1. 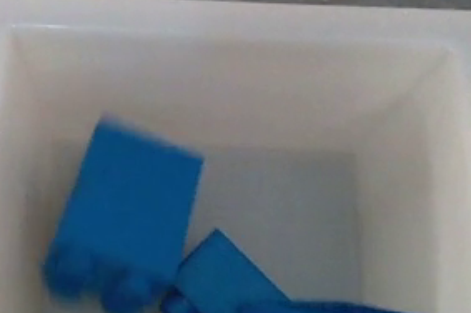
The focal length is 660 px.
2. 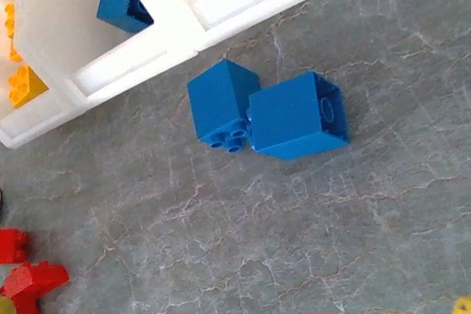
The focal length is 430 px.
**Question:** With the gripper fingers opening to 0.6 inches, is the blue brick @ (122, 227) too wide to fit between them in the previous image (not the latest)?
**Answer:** Yep.

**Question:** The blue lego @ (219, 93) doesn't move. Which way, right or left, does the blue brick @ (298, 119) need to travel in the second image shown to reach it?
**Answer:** Left.

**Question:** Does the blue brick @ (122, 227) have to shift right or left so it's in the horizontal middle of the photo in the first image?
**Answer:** Right.

